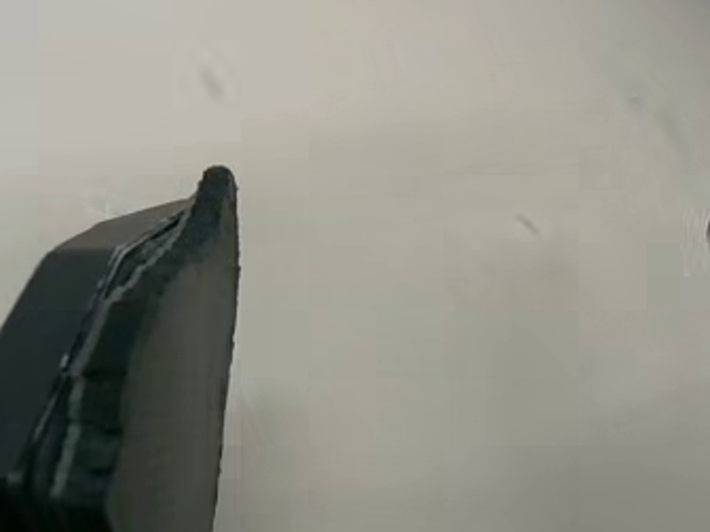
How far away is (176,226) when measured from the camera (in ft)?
0.271

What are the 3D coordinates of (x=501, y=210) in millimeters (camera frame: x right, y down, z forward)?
(25, -10, 140)

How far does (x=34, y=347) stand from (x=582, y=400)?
0.073 meters

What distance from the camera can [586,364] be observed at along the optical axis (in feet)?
0.378

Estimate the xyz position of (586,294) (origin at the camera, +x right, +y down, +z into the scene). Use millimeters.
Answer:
(36, 4, 125)

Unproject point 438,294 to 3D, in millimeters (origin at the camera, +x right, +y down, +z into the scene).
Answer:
(13, 4, 130)

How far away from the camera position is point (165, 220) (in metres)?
0.083

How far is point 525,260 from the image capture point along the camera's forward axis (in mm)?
132

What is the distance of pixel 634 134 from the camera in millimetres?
145

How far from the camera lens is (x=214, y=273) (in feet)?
0.281

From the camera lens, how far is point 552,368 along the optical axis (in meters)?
0.116

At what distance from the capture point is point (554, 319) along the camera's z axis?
123 millimetres

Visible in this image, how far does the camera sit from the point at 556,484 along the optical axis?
0.102 metres
